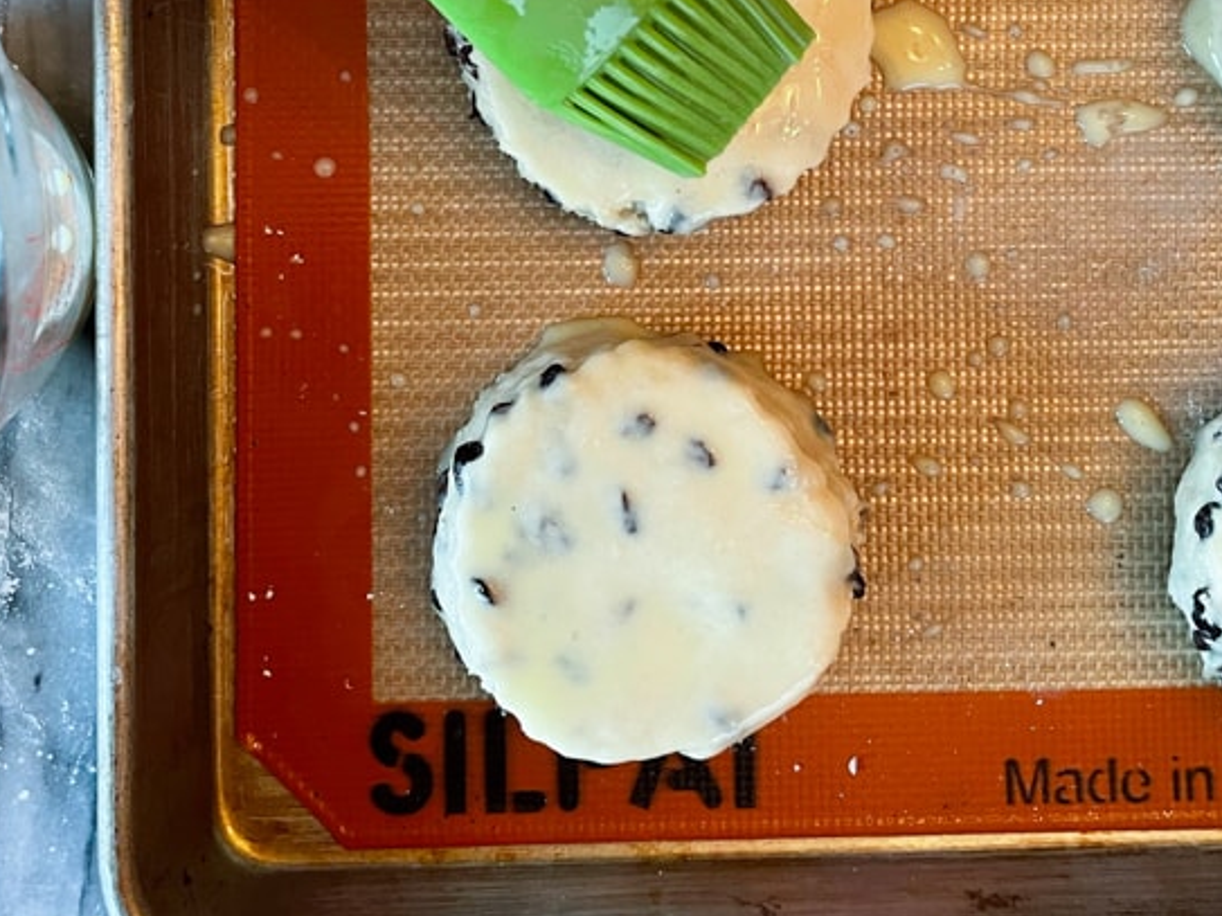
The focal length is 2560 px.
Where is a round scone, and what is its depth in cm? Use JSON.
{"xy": [644, 543], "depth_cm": 44.5}
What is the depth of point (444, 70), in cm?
47.0
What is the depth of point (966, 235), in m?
0.472
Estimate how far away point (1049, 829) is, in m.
0.469
